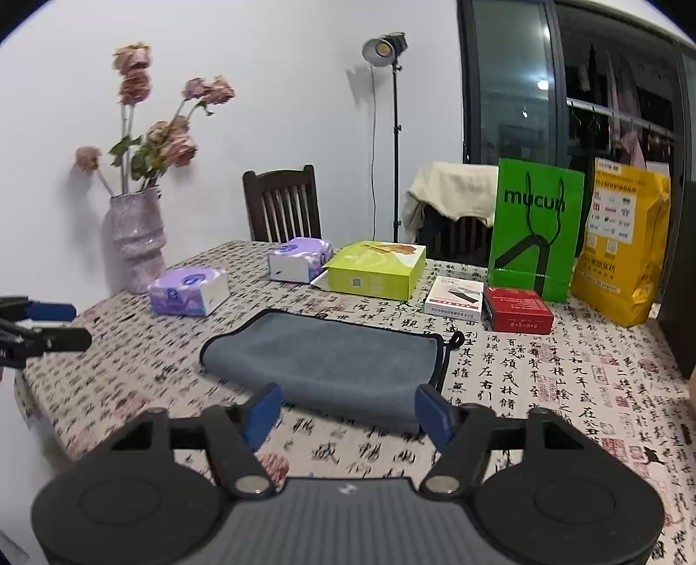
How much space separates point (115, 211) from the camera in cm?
55.8

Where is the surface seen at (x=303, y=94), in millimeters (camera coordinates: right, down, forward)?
(-211, -989, 1211)

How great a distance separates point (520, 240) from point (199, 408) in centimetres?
60.8

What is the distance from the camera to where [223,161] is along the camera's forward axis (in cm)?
93.2

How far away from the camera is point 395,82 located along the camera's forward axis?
1.482m

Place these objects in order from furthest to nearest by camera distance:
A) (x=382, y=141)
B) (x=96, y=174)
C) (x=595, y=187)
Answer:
(x=382, y=141)
(x=96, y=174)
(x=595, y=187)

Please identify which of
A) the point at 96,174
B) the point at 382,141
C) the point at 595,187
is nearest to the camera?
the point at 595,187

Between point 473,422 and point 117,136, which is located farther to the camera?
point 117,136

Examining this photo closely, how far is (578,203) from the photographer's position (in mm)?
474

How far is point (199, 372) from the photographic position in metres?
0.401

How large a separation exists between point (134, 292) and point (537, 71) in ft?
7.789

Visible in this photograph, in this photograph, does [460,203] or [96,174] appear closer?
[96,174]

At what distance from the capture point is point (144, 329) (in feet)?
1.667

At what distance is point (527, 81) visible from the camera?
4.677ft

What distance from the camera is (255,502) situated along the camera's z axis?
5.0 centimetres

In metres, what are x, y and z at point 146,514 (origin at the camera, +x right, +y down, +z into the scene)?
(-0.036, 0.035, 0.040)

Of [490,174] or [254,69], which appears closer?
[254,69]

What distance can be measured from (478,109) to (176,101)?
175.3cm

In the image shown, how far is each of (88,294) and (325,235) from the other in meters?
1.179

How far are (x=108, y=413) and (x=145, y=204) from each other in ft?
1.590

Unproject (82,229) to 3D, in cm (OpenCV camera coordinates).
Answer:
(-63.5, -19.9, 55.2)

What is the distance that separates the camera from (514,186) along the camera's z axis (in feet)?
1.700

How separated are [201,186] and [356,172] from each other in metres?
1.118
